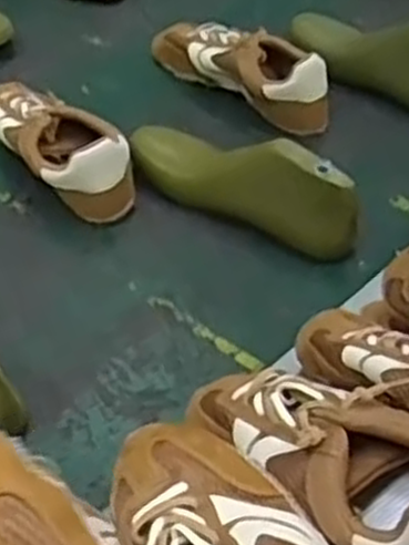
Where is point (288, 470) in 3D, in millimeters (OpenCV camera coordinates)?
(47, 111, 477)

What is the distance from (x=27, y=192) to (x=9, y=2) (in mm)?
394

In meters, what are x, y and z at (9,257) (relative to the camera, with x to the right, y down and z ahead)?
(-0.174, -0.012, 0.771)

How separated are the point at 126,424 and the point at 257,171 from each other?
26.7 cm

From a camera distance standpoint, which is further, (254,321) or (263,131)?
(263,131)

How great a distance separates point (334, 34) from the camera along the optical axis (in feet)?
3.215

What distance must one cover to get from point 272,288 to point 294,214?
0.072 m

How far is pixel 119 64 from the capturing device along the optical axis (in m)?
1.007

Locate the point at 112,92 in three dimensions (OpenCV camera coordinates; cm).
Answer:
(-10.2, -19.5, 97.5)

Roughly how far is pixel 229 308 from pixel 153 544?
341mm

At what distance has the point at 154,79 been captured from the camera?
993 mm

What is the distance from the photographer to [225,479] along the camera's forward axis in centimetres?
45.8

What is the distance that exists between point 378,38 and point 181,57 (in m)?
0.213

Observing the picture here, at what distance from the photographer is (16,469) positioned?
27.8 centimetres

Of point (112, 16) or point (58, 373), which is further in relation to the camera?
point (112, 16)

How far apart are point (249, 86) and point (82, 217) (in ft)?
0.771

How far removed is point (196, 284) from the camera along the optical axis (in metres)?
0.767

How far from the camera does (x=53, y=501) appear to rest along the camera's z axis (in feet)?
0.907

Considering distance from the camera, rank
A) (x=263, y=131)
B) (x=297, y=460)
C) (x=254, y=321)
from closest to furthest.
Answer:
(x=297, y=460) < (x=254, y=321) < (x=263, y=131)

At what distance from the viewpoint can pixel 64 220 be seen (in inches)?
32.37

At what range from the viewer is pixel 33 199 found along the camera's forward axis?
2.738 ft

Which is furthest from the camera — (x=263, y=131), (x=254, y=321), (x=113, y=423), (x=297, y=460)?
(x=263, y=131)
